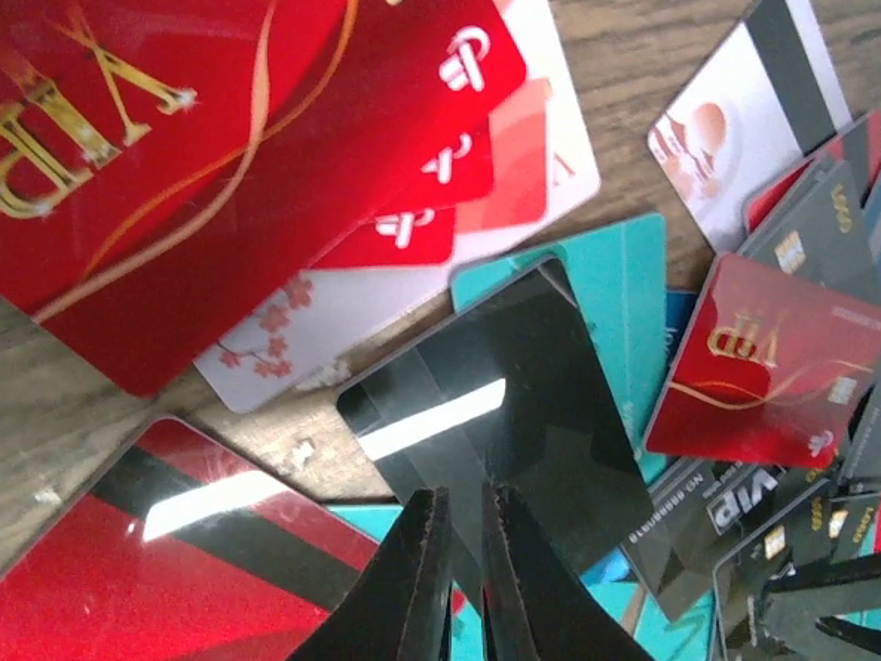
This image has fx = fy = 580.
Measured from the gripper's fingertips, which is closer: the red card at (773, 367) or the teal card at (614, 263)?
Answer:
teal card
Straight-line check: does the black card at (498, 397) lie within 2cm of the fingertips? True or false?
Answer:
False
